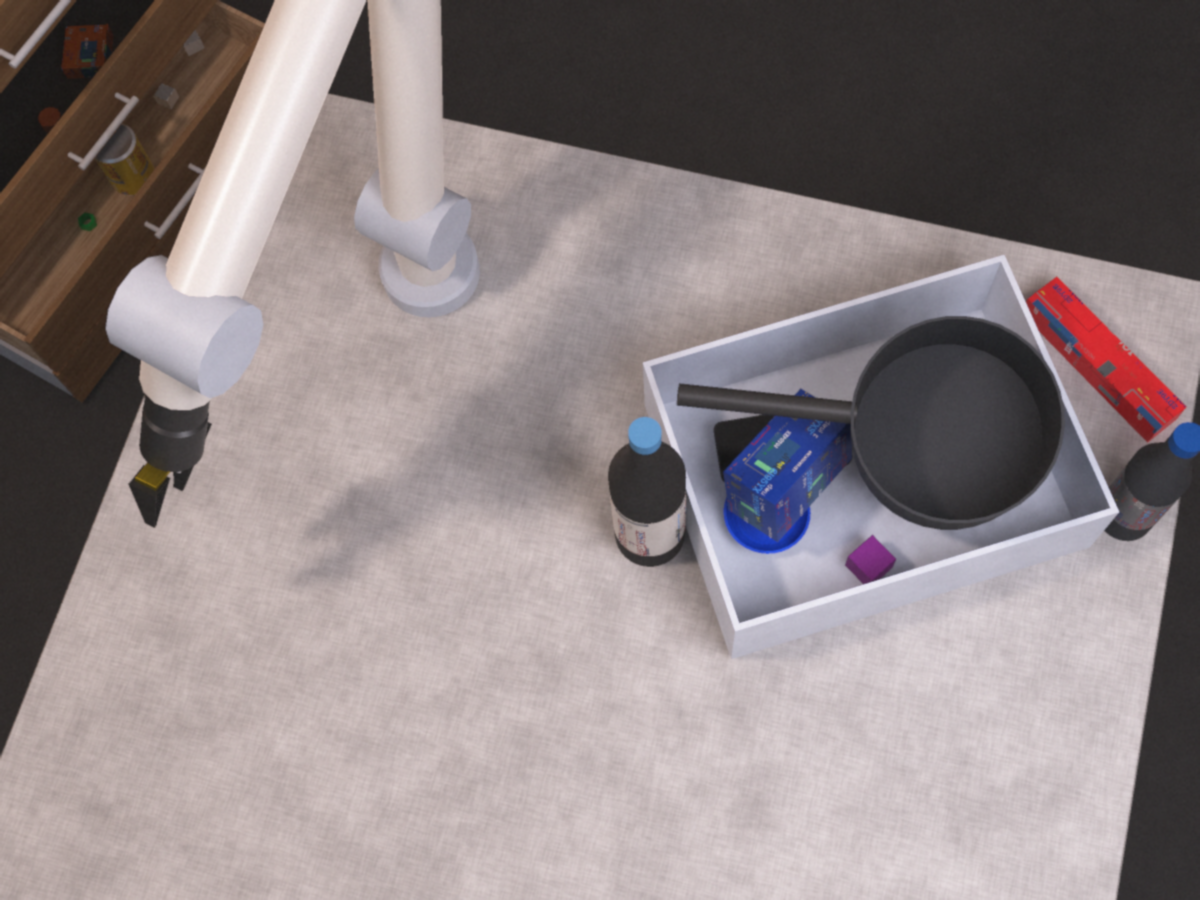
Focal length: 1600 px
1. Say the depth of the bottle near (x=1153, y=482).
~156 cm.
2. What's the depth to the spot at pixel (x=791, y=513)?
~163 cm.
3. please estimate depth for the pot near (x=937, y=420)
~164 cm.
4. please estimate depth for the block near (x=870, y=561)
~166 cm.
